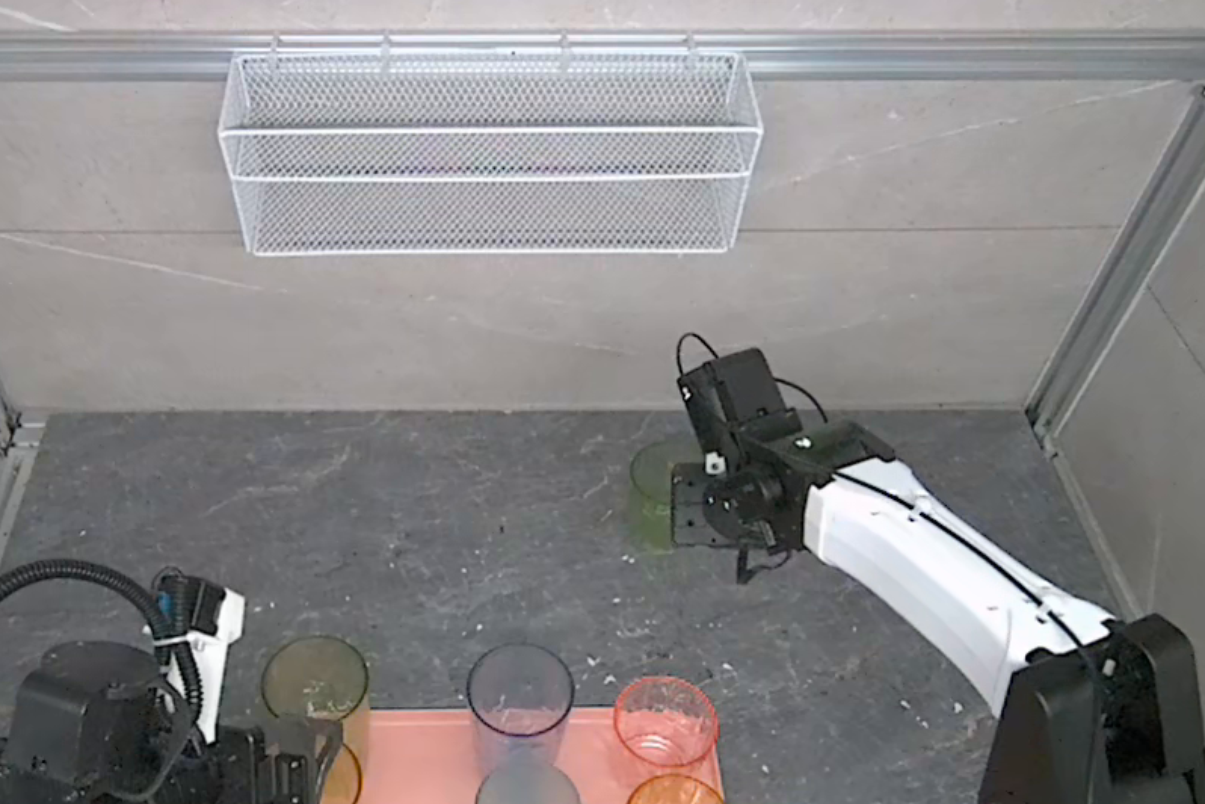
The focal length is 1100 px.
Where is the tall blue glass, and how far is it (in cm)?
(521, 692), 88.0 cm
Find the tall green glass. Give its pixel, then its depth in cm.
(328, 677), 88.4 cm
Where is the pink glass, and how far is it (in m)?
(668, 726), 0.957 m
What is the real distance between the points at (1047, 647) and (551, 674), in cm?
39.6
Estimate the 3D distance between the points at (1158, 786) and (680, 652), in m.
0.52
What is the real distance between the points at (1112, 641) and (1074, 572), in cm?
63.5
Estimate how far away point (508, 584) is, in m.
1.09
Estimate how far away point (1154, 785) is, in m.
0.54
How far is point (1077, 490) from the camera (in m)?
1.24
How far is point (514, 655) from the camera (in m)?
0.86
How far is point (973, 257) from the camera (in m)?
1.12
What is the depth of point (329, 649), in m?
0.86
